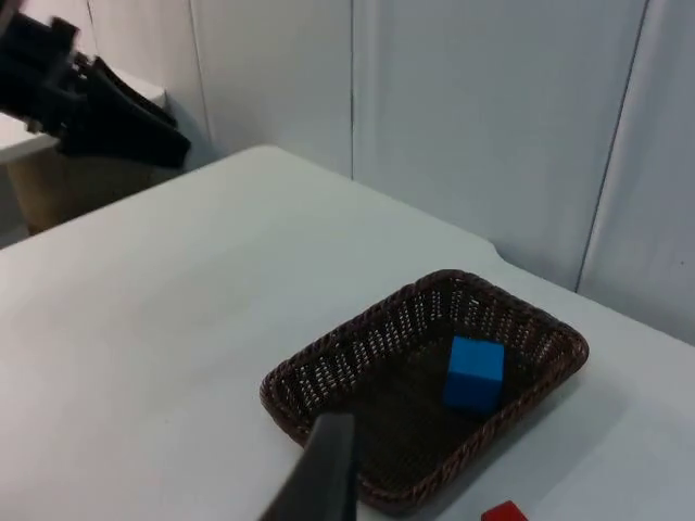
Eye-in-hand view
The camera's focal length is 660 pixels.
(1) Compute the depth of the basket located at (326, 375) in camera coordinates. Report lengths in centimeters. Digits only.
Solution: 65.7
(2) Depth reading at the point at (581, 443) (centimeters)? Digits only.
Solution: 64.5
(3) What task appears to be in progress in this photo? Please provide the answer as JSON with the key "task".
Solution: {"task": "placing blocks into a woven basket"}
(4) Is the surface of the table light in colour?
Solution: Yes, it is white.
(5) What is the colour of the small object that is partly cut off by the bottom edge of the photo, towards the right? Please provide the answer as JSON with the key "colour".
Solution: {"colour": "red"}
